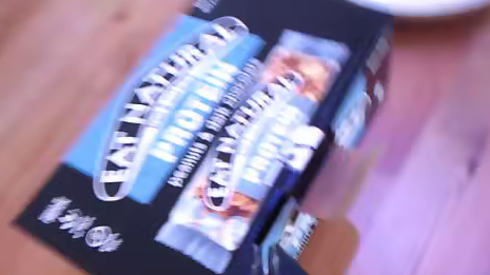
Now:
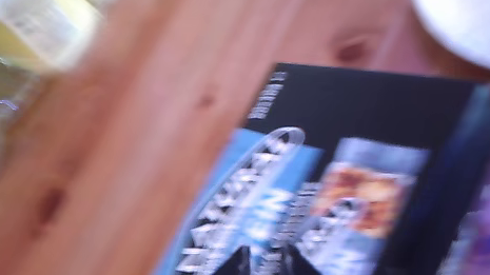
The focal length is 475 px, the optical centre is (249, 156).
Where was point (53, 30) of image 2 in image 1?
out of view
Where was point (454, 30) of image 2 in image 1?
out of view
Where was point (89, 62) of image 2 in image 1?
out of view
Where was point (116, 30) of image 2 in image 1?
out of view
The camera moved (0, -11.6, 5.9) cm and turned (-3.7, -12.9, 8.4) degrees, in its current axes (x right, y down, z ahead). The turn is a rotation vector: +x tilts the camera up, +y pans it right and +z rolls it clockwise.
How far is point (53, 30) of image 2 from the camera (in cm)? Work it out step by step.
In image 1: out of view, so can't triangulate
Estimated depth ≈ 52.7 cm
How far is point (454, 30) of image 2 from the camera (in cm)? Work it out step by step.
In image 1: out of view, so can't triangulate
Estimated depth ≈ 33.7 cm
